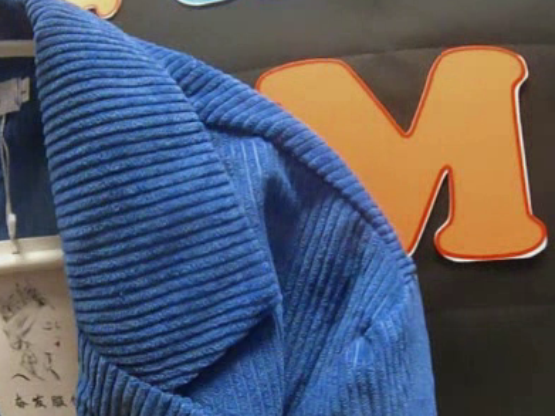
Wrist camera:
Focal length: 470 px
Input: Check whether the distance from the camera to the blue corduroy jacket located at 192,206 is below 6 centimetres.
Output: no
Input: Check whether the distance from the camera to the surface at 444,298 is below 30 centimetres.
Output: no
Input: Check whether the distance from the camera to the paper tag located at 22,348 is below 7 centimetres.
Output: no
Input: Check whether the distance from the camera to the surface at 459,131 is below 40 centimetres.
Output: no
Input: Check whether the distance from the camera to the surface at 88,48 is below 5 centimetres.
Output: no
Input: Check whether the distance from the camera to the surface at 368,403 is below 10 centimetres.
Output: no
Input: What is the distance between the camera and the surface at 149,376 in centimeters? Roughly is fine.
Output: 11
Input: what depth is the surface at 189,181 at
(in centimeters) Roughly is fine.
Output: 12
